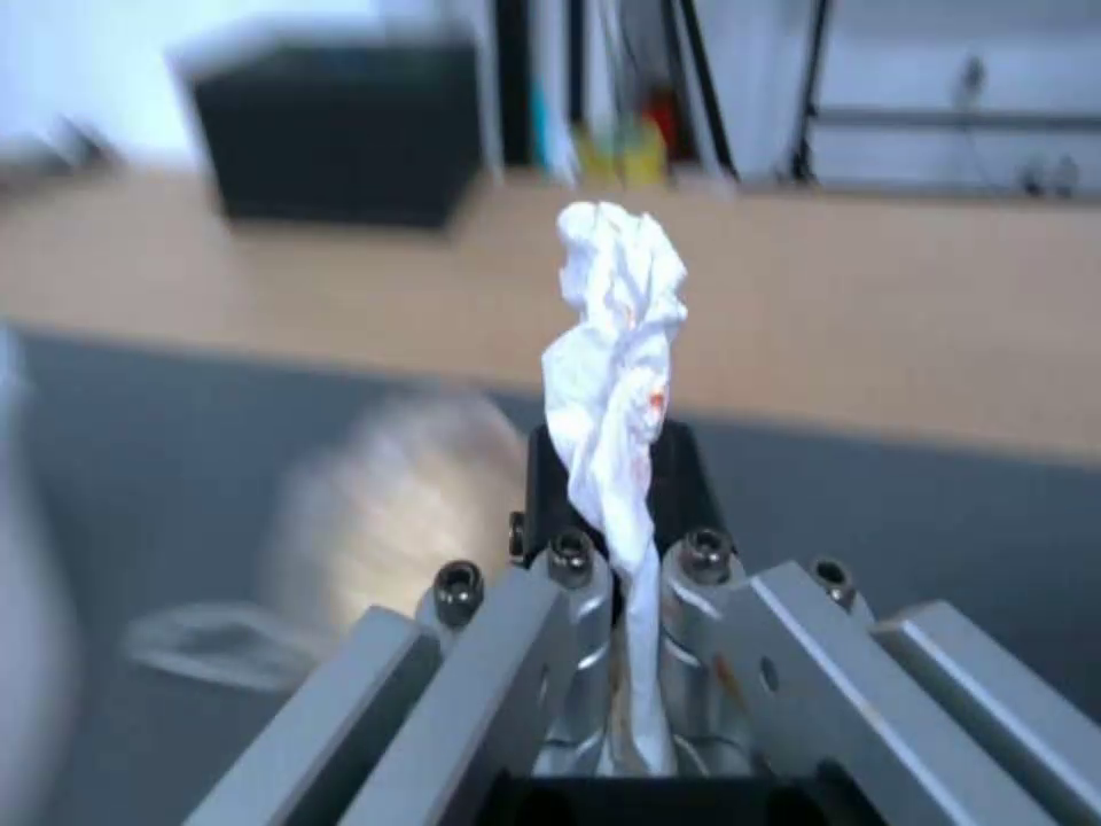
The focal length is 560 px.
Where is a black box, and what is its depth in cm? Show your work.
Position in the image: (342, 130)
Edge pixels: (205, 133), (478, 129)
Span in pixels = √((478 − 205)² + (133 − 129)²) = 273 px
Real span ≈ 20.5 cm
Distance = focal length × real span ÷ span in pixels = 560 × 20.5 ÷ 273 = 42.1 cm
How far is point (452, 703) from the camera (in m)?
0.065
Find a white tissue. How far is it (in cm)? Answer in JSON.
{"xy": [632, 273], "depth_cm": 11.7}
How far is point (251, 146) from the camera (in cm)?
41.9
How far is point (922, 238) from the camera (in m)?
0.397
